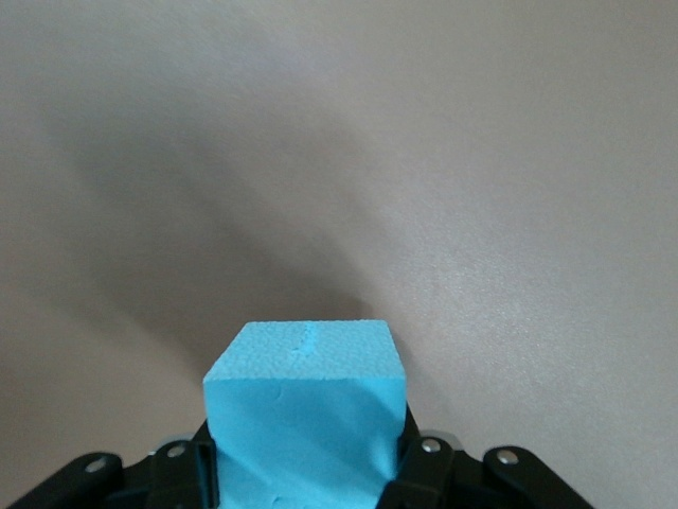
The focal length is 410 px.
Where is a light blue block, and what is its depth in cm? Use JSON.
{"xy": [304, 397], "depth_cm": 11.9}
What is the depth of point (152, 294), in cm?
19.4
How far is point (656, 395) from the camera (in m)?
0.197
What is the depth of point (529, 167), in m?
0.185
